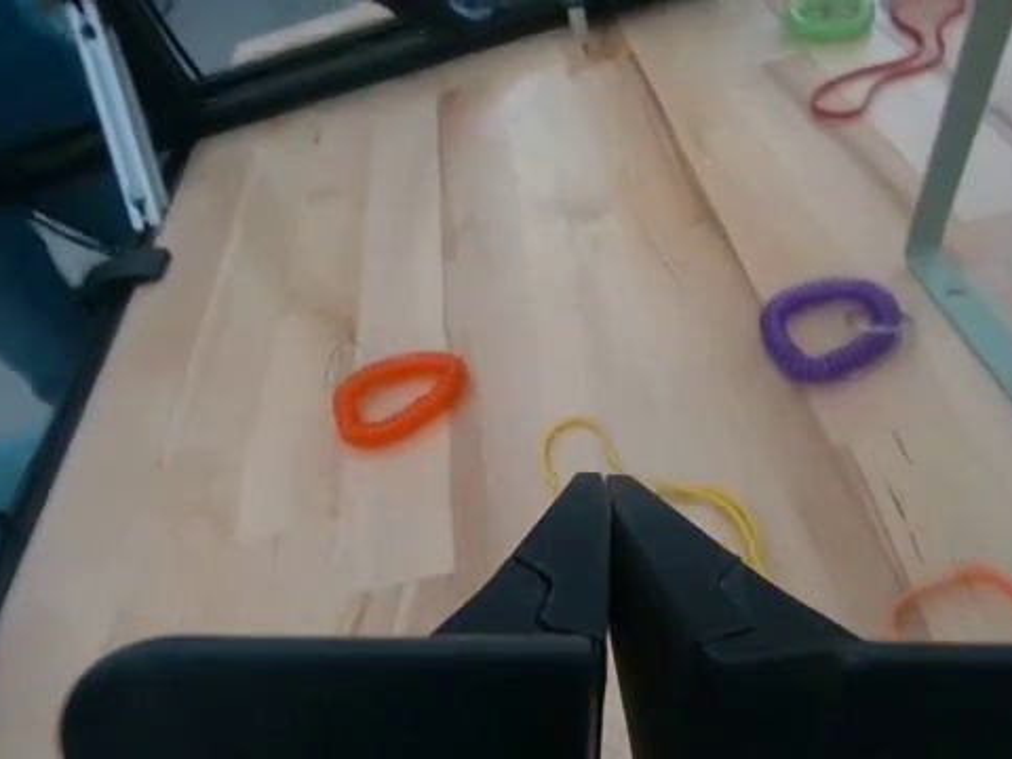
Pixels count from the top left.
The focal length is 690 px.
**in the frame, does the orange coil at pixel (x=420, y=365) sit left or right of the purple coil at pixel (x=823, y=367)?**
Left

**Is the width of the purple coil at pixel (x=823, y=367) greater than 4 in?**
No

